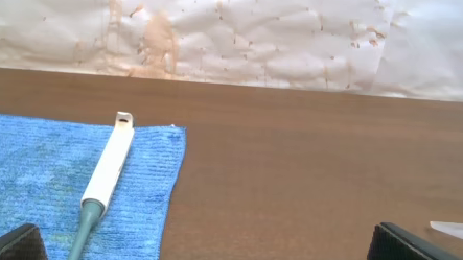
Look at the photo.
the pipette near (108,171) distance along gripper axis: 8.7 inches
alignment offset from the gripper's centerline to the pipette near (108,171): Left: 4.4 inches / down: 5.3 inches
